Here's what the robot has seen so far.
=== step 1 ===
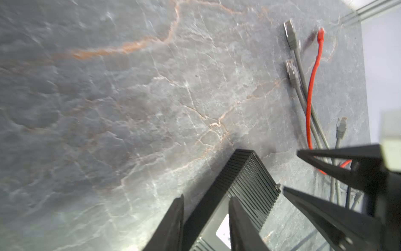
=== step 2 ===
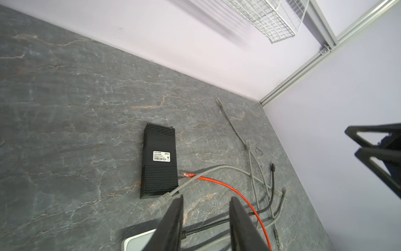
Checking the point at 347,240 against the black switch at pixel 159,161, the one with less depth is the black switch at pixel 159,161.
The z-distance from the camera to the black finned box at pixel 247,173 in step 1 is 0.143 m.
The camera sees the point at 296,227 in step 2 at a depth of 0.468 m.
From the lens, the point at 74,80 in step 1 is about 0.105 m away.
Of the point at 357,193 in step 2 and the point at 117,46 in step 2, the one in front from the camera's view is the point at 117,46 in step 2.
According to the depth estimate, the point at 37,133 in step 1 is 0.096 m from the camera.
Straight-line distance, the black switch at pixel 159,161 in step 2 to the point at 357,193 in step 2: 0.763 m.
